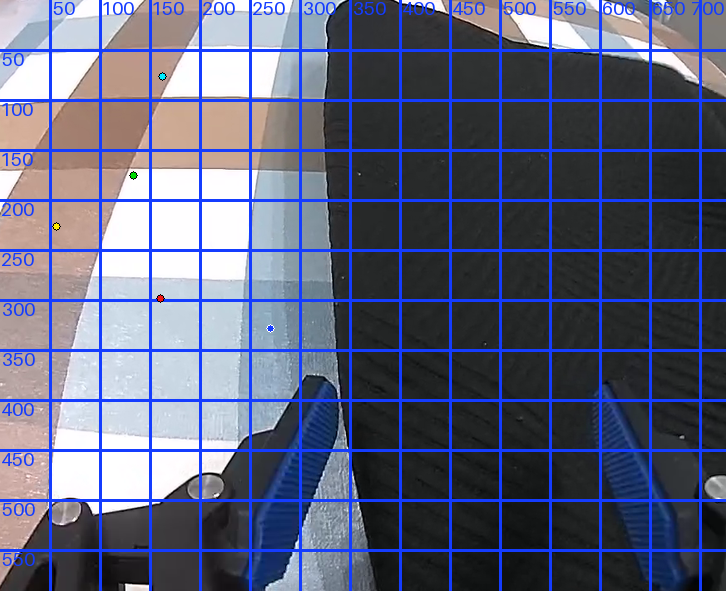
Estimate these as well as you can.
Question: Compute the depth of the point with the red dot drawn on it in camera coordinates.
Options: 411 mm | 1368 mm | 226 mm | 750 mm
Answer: 226 mm

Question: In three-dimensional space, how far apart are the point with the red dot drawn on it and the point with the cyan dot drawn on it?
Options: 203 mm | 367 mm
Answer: 203 mm

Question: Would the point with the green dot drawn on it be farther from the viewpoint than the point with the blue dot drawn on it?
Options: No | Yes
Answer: Yes

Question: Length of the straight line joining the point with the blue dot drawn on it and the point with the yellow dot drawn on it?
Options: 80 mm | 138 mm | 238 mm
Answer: 138 mm

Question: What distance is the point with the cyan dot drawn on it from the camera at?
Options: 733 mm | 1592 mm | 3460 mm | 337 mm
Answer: 337 mm

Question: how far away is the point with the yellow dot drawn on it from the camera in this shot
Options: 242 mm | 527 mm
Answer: 242 mm

